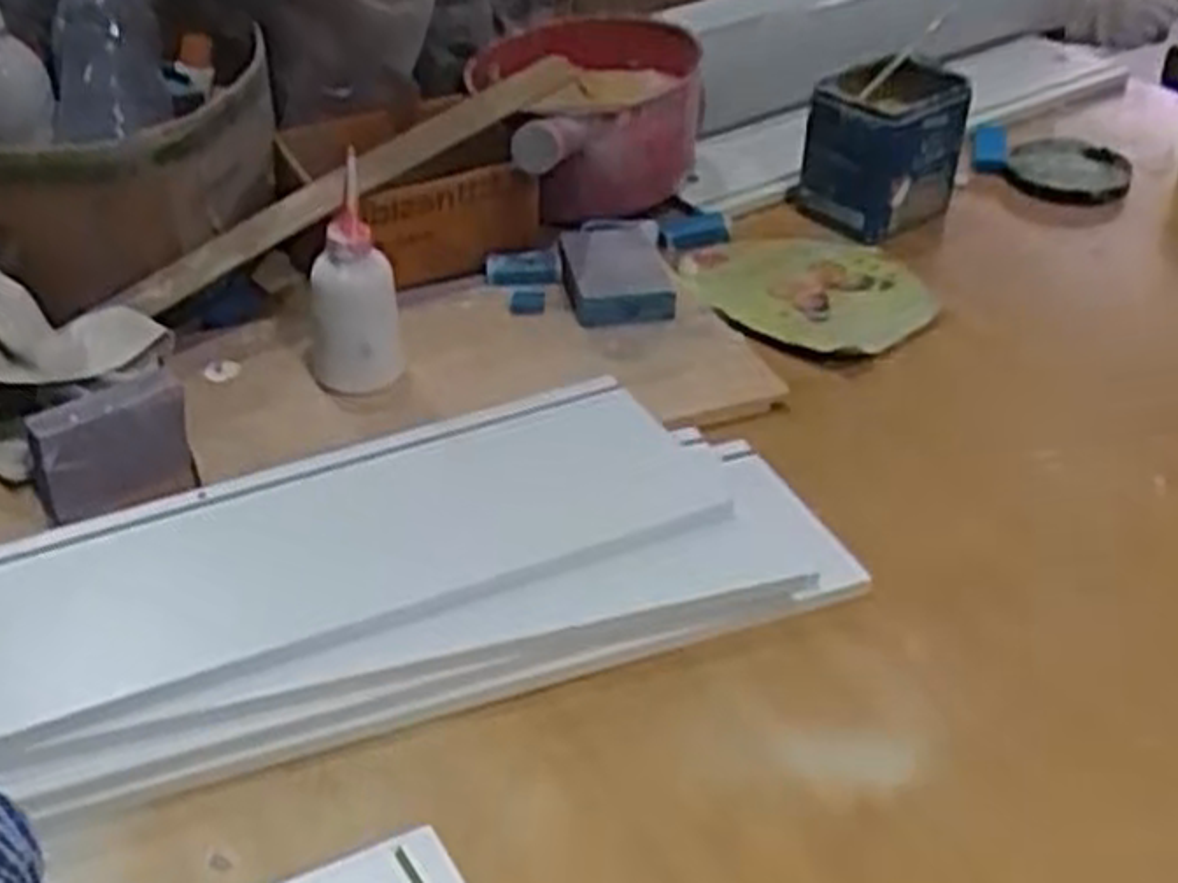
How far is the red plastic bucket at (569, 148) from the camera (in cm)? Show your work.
Edge pixels: (463, 83), (703, 83)
Physical size ≈ 20.8 cm
Apparent size = 703 - 463 = 240 px
Focal length ≈ 1320 px
Depth = focal length · physical size / apparent size = 1320 · 20.8 / 240 = 114.4 cm
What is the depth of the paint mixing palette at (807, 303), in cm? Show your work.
Edge pixels: (679, 277), (939, 313)
Physical size ≈ 20.3 cm
Apparent size = √((939 - 679)² + (313 - 277)²) = 262 px
Depth = focal length · physical size / apparent size = 1320 · 20.3 / 262 = 102.3 cm
